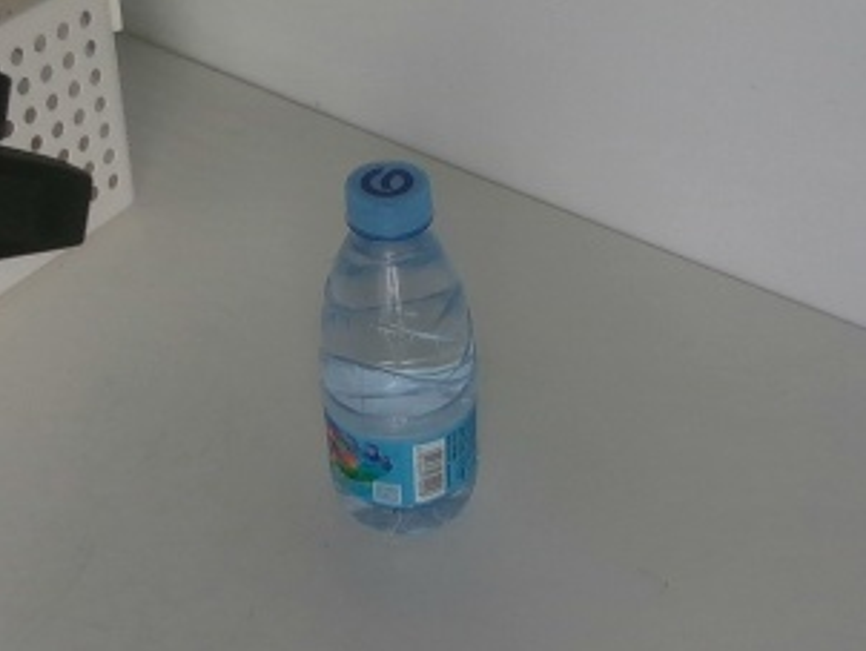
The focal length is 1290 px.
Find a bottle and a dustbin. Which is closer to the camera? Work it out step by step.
Bottle: pixel (405, 351), depth ≈ 48.3 cm
Dustbin: pixel (70, 101), depth ≈ 67.2 cm
Compare the depths: 48.3 < 67.2
Answer: bottle
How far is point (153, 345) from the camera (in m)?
0.667
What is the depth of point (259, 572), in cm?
55.8
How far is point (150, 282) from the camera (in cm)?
70.4
